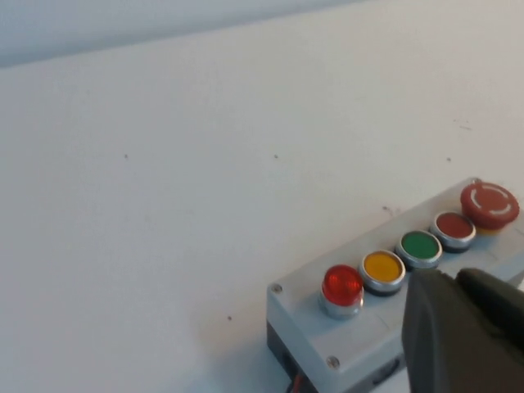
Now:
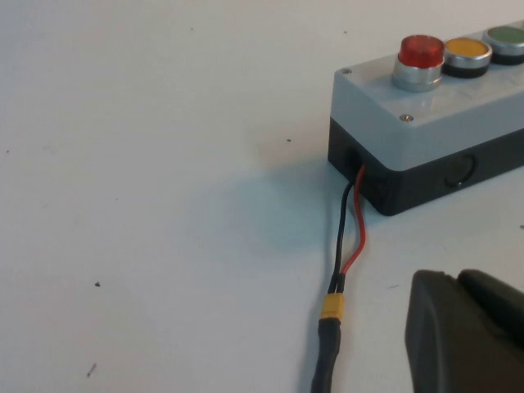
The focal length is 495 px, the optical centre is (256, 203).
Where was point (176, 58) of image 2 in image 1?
[112, 205]
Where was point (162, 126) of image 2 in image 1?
[104, 307]
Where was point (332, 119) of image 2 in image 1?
[268, 322]
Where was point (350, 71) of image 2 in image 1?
[280, 288]
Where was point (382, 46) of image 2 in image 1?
[312, 179]
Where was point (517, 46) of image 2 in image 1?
[429, 261]
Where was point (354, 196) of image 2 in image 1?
out of view
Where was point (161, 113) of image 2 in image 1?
[102, 287]
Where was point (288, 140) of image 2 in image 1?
[229, 318]
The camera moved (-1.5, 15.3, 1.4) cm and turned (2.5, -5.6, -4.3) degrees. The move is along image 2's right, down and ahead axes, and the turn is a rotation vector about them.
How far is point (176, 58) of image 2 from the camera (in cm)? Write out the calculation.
Same point in image 1: (112, 205)
Lens distortion: small
With the camera's turn undone = (112, 205) rotated by (-2.5, 5.6, 4.3) degrees = (163, 218)
Parallax in y = 218 - 58 = 160 px
Pixels from centre = 218 - 203 = 15 px
Depth = (focal length * move down - pixels from centre * move ahead) / parallax = (495 * 15.3 - 15 * 1.4) / 160 = (7573.5 - 21) / 160 = 7552.5 / 160 = 47.2 cm
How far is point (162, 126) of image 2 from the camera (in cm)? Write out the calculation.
Same point in image 1: (104, 307)
Lens distortion: small
With the camera's turn undone = (104, 307) rotated by (-2.5, 5.6, 4.3) degrees = (146, 317)
Parallax in y = 317 - 126 = 191 px
Pixels from centre = 317 - 203 = 114 px
Depth = (focal length * move down - pixels from centre * move ahead) / parallax = (495 * 15.3 - 114 * 1.4) / 191 = (7573.5 - 159.6) / 191 = 7413.9 / 191 = 38.8 cm
